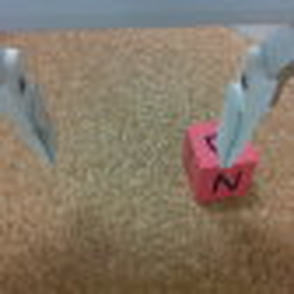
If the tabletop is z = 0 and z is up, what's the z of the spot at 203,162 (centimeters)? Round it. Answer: Roughly 3 cm.
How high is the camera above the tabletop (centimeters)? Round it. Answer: Roughly 20 cm.
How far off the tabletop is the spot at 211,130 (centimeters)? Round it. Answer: Roughly 4 cm.
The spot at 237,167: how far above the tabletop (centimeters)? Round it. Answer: Roughly 3 cm.
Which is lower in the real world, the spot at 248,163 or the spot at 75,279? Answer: The spot at 75,279.
